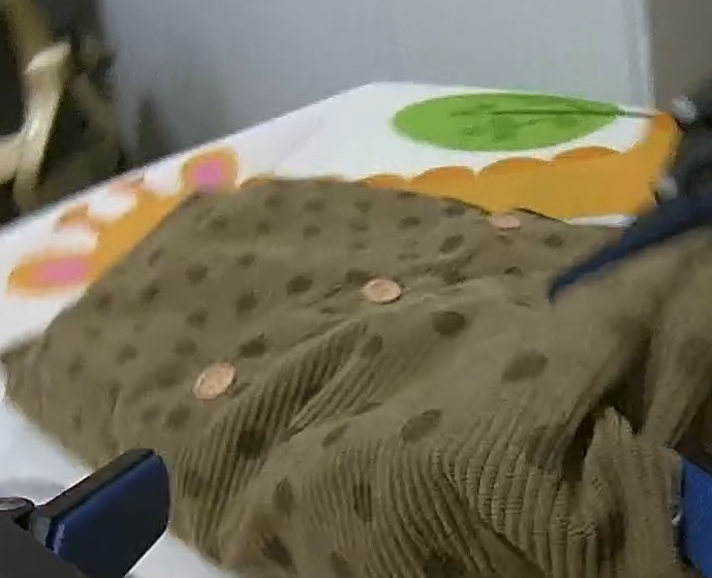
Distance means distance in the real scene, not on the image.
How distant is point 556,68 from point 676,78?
15.0 centimetres

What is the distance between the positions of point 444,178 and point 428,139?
65mm

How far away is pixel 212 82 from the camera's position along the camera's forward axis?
4.329ft

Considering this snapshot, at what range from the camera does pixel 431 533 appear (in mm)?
160

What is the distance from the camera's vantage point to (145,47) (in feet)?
4.595

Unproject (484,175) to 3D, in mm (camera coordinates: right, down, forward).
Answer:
(74, -66, 444)

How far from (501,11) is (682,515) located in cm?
81.9

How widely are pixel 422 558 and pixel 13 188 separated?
1044mm

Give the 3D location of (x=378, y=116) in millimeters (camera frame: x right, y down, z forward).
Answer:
(16, -127, 559)

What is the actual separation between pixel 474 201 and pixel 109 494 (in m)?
0.334

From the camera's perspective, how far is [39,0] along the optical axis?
3.178ft

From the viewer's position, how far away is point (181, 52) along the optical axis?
4.366 feet

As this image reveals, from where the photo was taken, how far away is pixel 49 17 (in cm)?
98.0

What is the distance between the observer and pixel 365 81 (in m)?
1.065

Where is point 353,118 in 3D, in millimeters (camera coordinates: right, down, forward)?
(-2, -127, 567)

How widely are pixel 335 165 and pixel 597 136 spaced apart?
0.169 metres

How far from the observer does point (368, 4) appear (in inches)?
38.39

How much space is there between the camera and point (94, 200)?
0.515m
